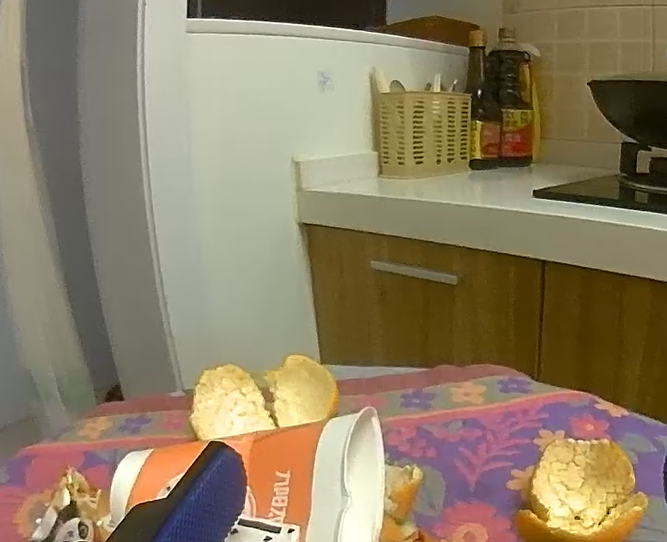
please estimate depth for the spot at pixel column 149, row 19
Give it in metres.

0.588 metres

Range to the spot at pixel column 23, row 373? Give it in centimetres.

87.5 centimetres

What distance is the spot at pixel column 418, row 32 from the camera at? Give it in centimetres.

102.3 centimetres

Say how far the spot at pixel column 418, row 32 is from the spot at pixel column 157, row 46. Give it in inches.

24.2 inches

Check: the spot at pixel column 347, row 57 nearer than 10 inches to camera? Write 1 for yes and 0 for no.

0

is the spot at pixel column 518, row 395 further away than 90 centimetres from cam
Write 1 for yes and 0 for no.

0

